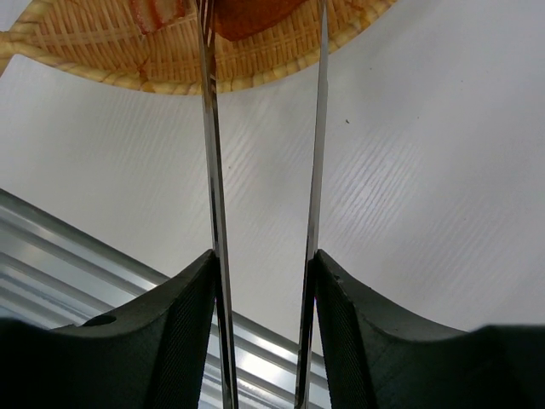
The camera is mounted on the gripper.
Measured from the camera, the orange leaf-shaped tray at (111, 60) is 203mm away.
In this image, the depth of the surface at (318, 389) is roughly 297mm.
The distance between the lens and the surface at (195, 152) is 244mm.
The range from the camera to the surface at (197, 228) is 260mm.
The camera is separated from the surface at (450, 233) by 250mm.
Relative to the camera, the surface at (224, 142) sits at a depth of 241mm.
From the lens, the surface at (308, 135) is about 236mm away.
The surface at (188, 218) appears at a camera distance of 258mm.
